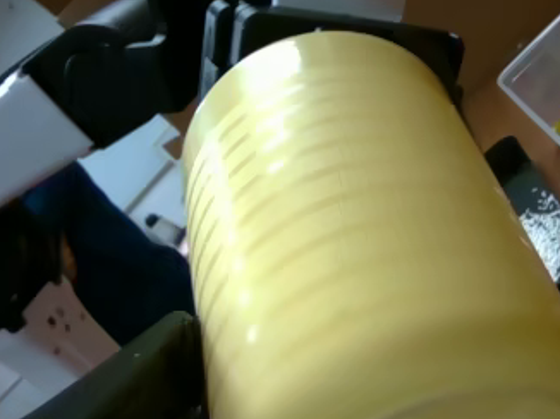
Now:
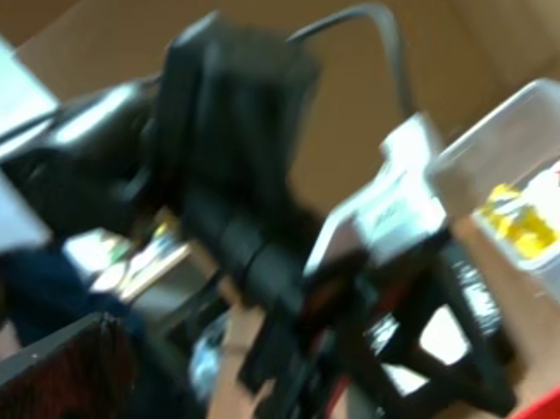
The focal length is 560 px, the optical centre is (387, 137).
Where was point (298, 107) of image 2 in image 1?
moved
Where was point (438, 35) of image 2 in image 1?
out of view
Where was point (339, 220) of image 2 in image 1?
moved
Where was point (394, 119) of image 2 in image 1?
hidden
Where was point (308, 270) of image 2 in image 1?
moved
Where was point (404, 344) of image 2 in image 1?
moved
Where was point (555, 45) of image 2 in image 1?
out of view
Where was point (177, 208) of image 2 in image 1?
moved
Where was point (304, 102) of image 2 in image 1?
moved
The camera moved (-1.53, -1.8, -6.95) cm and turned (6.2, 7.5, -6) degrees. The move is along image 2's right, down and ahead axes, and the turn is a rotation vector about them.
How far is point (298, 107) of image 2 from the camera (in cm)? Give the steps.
Same point in image 1: it moved, so can't triangulate
Estimated depth: about 26.0 cm
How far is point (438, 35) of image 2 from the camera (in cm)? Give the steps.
Same point in image 1: out of view, so can't triangulate
Estimated depth: about 100.4 cm
